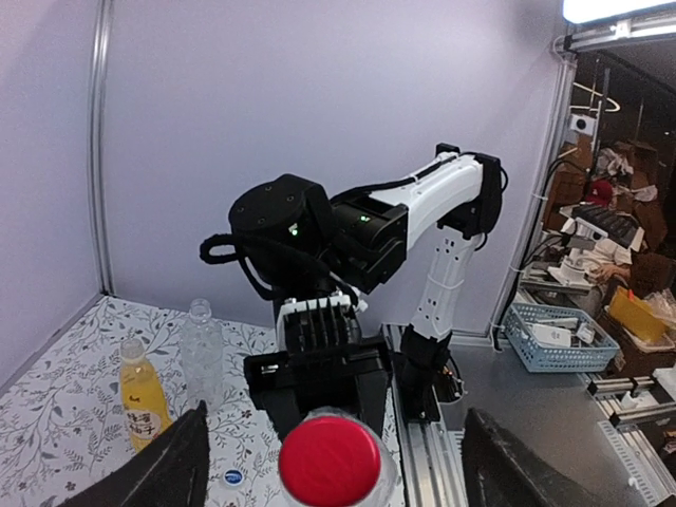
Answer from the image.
> Suppose the red cap at (330, 456) and the orange-filled bottle at (144, 401) were aligned directly in front of the lens, one behind the other. Which would be hidden, the red cap at (330, 456) or the orange-filled bottle at (144, 401)?
the orange-filled bottle
> Does `assert z(the orange-filled bottle at (144, 401)) <= z(the red cap at (330, 456))` pass, with z the distance along the camera's optical axis?
no
> Between the orange-filled bottle at (144, 401) and the red cap at (330, 456), which would max() with key set to pixel x return, the orange-filled bottle at (144, 401) or the red cap at (330, 456)?
the red cap
